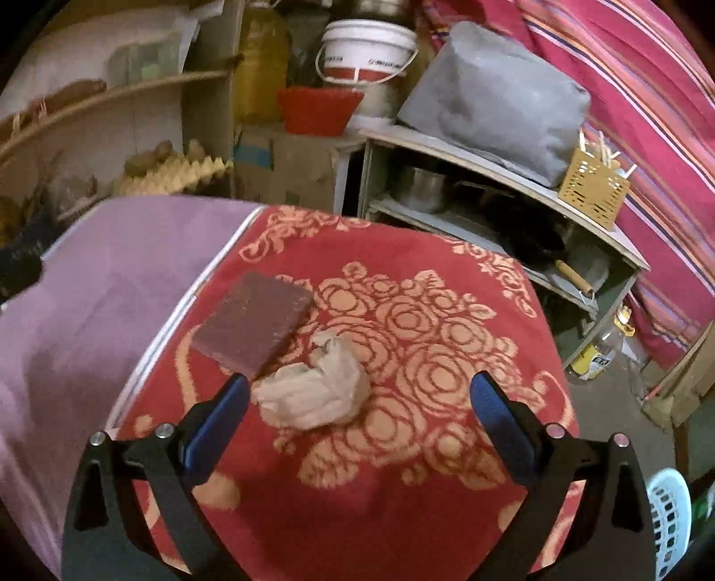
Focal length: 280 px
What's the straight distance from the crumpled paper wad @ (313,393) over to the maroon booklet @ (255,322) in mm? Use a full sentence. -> The vector from the crumpled paper wad @ (313,393) to the maroon booklet @ (255,322) has a length of 80 millimetres.
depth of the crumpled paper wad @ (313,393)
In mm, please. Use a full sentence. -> The camera is separated from the crumpled paper wad @ (313,393) by 134 millimetres.
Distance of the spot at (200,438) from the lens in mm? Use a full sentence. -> The depth at the spot at (200,438) is 65 millimetres.
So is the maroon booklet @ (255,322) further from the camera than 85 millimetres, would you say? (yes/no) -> yes
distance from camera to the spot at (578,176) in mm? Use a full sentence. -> From the lens, the spot at (578,176) is about 416 millimetres away.
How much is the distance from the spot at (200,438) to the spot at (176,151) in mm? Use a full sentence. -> In the real scene, the spot at (200,438) and the spot at (176,151) are separated by 963 millimetres, point to point.
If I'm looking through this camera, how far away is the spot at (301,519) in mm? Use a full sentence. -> The photo places the spot at (301,519) at a depth of 106 millimetres.
